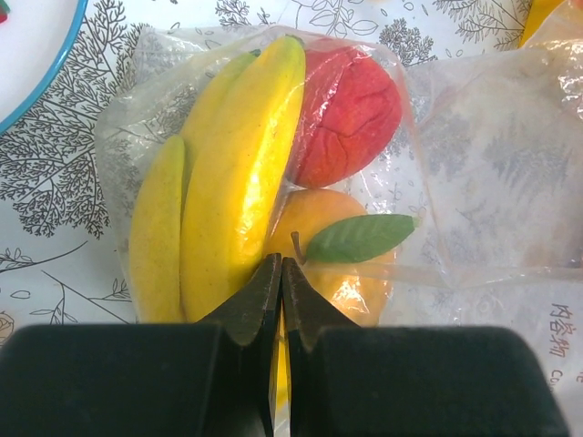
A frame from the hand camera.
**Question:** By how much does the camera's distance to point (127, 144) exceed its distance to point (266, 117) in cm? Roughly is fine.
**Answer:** 4

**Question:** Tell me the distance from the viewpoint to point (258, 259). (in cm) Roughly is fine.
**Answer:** 13

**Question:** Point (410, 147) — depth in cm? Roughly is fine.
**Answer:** 26

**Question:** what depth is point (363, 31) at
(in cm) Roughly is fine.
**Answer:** 22

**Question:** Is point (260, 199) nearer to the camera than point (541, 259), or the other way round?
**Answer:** point (260, 199)

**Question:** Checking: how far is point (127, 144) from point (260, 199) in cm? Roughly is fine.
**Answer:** 8

